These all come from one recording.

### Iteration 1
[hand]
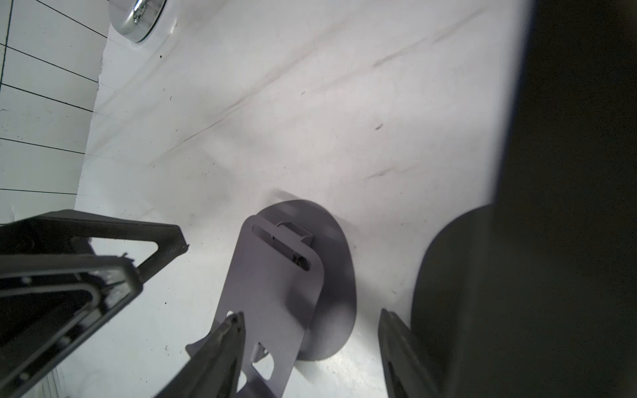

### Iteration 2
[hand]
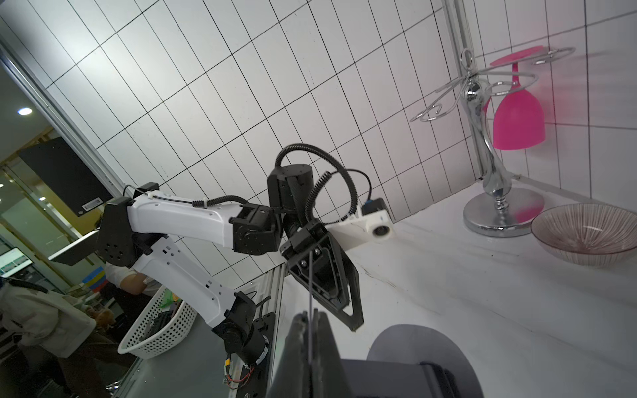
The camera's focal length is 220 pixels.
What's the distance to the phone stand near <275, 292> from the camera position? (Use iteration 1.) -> Maybe 11.2 cm.
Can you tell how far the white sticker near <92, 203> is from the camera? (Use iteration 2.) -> 68.5 cm from the camera.
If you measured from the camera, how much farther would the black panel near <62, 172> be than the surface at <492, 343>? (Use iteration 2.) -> Something like 31.3 cm.
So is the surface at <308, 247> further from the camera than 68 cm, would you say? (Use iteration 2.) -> no
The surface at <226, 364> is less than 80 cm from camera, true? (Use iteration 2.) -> yes
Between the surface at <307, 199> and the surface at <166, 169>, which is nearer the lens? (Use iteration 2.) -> The surface at <307, 199> is in front.
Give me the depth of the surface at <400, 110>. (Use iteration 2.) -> About 64.1 cm from the camera.
